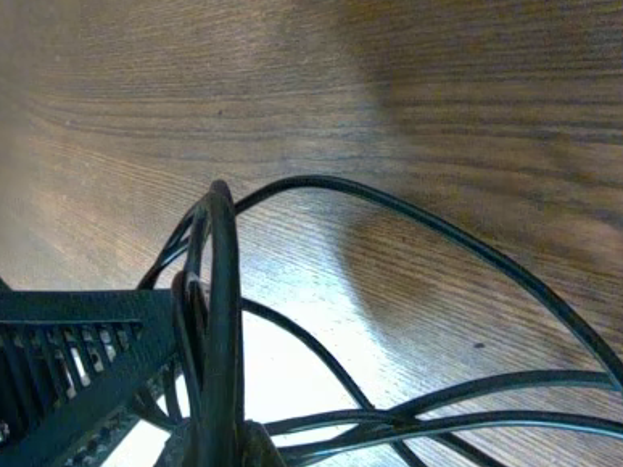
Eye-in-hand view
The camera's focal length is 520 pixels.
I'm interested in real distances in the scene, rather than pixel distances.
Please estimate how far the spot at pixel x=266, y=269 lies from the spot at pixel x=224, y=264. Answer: Approx. 13.6 centimetres.
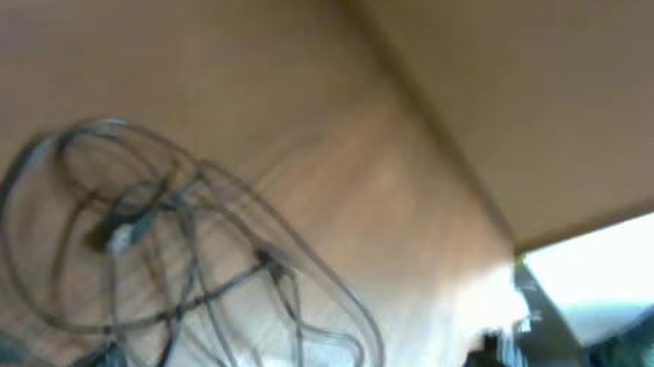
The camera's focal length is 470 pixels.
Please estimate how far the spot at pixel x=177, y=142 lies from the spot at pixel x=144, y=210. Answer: Approx. 6.6 centimetres.
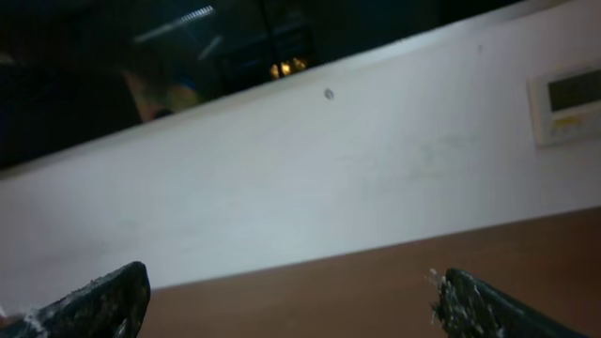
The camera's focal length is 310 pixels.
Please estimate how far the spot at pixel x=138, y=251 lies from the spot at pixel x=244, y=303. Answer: Approx. 33.3 centimetres.
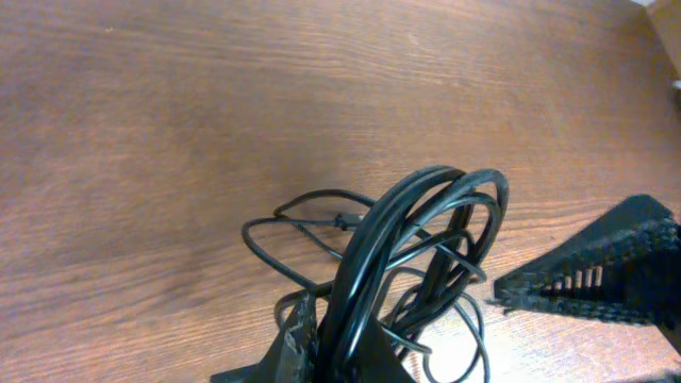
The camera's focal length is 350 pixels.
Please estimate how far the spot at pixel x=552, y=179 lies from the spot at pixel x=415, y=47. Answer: Approx. 22.1 centimetres.
